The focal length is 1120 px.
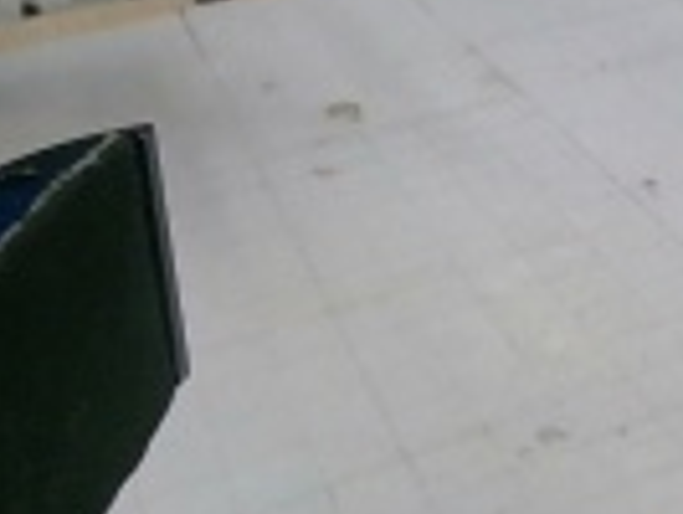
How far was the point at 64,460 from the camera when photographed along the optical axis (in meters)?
0.08

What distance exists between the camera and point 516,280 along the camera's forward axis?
1.288ft

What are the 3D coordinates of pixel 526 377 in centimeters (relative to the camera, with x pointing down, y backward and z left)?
(3.7, -34.9, -5.8)

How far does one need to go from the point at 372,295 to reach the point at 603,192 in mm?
103

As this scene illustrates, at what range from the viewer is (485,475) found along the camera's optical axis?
0.32 m

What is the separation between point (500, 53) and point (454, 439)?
0.28 meters

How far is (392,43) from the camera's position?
23.10 inches

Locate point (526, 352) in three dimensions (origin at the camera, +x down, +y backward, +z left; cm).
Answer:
(3.0, -36.0, -6.0)

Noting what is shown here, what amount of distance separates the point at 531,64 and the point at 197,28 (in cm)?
19.9

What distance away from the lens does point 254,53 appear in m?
0.60

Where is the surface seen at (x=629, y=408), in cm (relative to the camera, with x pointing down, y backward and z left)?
(4.5, -32.9, -8.5)

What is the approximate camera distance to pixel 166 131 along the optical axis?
0.54 metres

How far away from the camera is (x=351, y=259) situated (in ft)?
1.38

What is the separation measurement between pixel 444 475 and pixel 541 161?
0.585ft

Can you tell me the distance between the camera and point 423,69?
0.56m

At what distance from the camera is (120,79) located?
0.59 meters

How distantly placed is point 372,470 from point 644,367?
88 mm
